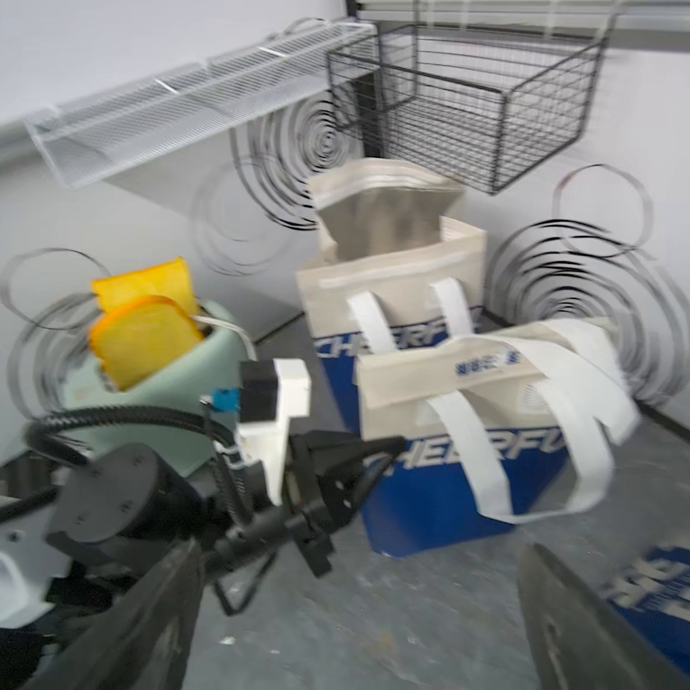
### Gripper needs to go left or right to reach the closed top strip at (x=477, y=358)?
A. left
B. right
B

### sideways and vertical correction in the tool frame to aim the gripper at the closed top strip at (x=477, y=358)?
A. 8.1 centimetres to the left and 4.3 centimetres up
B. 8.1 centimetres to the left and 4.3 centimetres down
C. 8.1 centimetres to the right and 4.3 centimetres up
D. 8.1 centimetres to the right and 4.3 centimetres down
D

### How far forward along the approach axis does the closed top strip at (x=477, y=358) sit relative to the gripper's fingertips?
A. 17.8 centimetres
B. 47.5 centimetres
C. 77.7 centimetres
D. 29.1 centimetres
A

